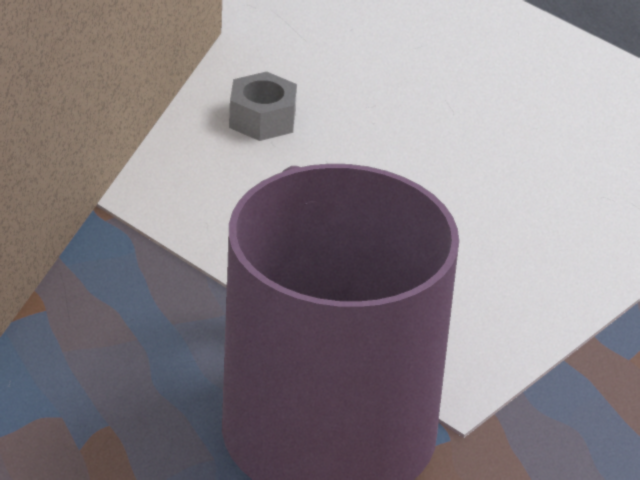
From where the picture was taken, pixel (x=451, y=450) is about 930 mm away.
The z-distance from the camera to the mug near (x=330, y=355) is 849 mm.
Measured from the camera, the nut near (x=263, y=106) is 1087 mm away.
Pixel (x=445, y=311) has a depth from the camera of 869 mm.
